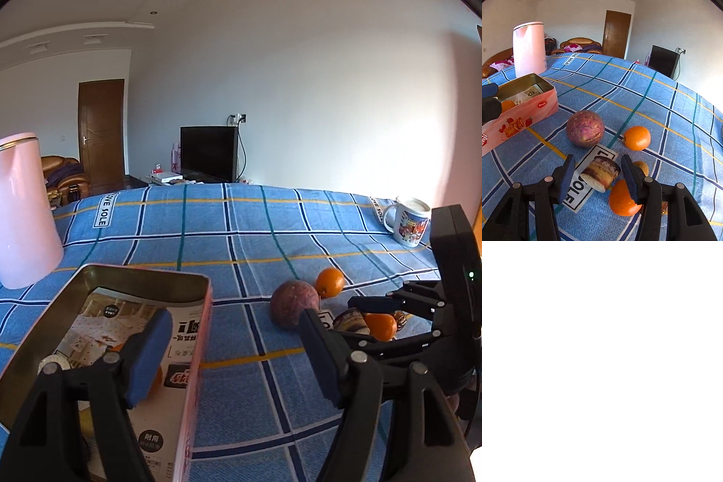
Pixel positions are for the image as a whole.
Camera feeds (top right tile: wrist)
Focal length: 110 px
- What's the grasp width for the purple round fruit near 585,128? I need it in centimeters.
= 4.8
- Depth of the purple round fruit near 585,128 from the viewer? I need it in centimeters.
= 13.0
